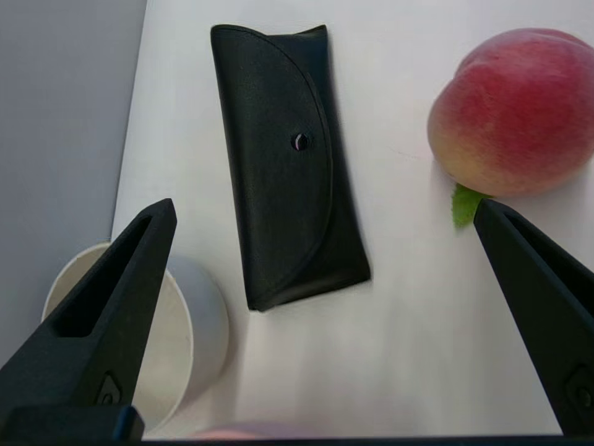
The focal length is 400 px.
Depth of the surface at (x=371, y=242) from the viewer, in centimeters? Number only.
24.0

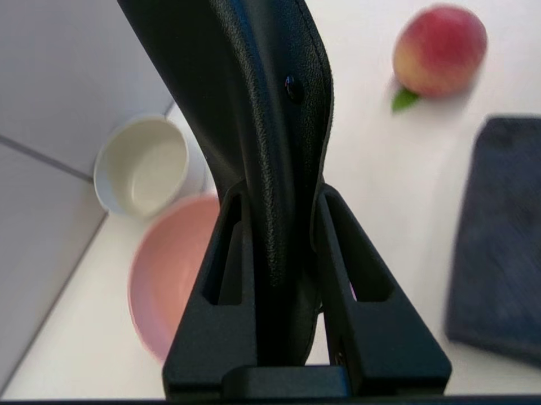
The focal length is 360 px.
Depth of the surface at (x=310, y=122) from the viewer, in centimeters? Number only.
10.2

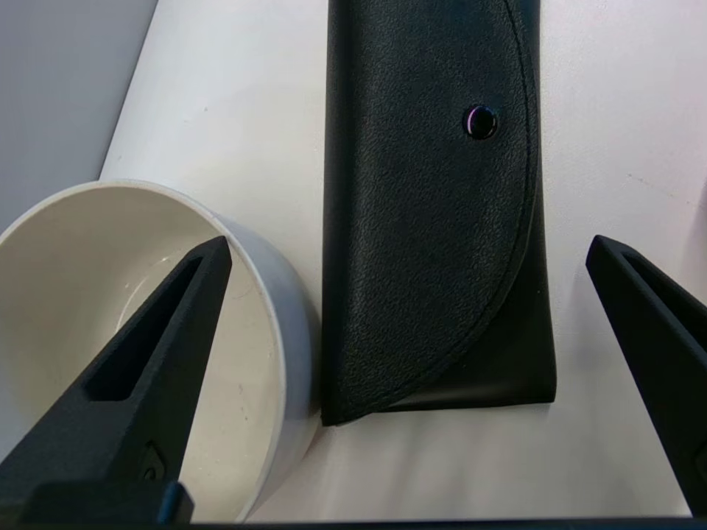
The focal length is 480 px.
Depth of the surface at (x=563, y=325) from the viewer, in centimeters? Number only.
15.3

